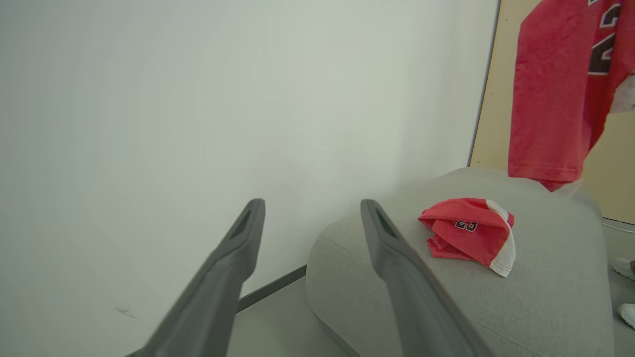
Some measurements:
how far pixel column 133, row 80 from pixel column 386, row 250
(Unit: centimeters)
I get 65.6 centimetres.
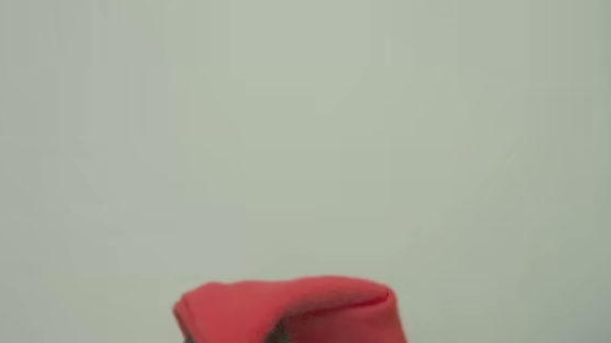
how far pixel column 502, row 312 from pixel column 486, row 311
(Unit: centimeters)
I get 3.5 centimetres.
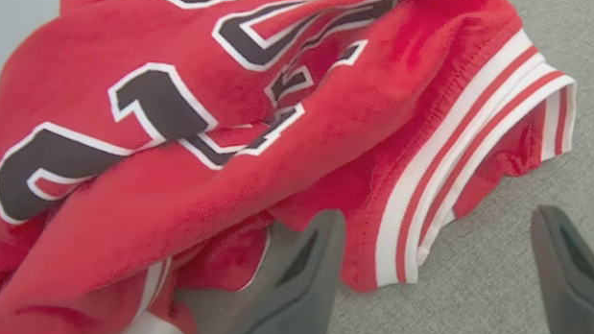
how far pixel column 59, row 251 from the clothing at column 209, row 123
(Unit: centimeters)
I get 5.2 centimetres.
